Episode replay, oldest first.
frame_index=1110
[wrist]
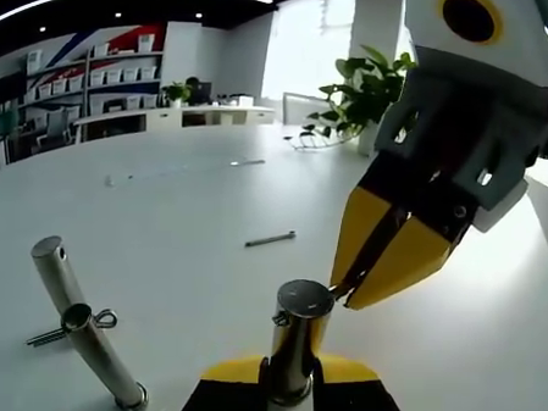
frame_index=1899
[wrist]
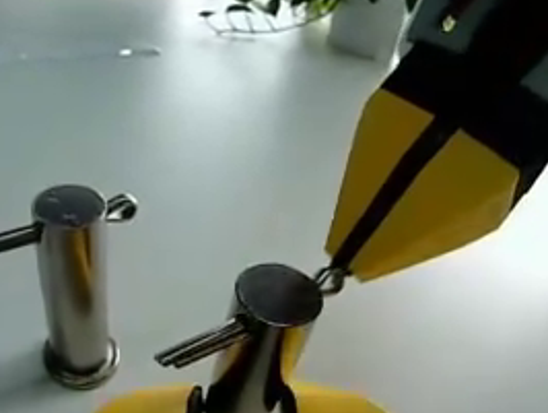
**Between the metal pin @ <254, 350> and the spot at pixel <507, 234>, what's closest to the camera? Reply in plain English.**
Of the metal pin @ <254, 350> and the spot at pixel <507, 234>, the lower depth value goes to the metal pin @ <254, 350>.

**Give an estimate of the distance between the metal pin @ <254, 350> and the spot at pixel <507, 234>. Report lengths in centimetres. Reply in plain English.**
The spot at pixel <507, 234> lies at a distance from the metal pin @ <254, 350> of about 27.6cm.

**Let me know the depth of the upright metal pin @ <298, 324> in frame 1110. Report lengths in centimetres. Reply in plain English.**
The upright metal pin @ <298, 324> in frame 1110 is at a depth of 8.0cm.

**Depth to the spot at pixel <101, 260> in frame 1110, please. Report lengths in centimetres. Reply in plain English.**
Seen from the camera, the spot at pixel <101, 260> in frame 1110 lies at a depth of 18.6cm.

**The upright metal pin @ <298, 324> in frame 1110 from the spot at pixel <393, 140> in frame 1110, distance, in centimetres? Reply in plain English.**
As the crow flies, the upright metal pin @ <298, 324> in frame 1110 to the spot at pixel <393, 140> in frame 1110 is 9.7cm.

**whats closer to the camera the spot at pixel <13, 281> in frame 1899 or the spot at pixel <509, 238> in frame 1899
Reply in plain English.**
Between the spot at pixel <13, 281> in frame 1899 and the spot at pixel <509, 238> in frame 1899, the lens is nearest to the spot at pixel <13, 281> in frame 1899.

